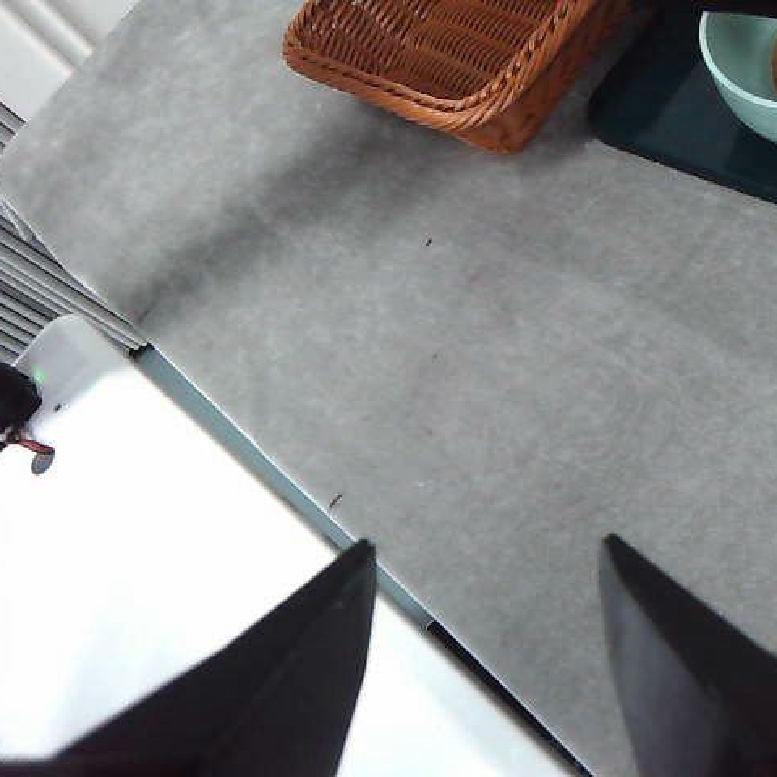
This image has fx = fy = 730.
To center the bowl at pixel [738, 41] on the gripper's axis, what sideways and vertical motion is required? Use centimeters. 12.0 right and 9.9 up
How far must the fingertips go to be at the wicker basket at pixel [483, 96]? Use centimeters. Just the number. 30.1
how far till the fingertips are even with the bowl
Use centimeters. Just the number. 27.8
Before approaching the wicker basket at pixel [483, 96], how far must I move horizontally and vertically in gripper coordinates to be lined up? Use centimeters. 0.1 left and 7.5 up
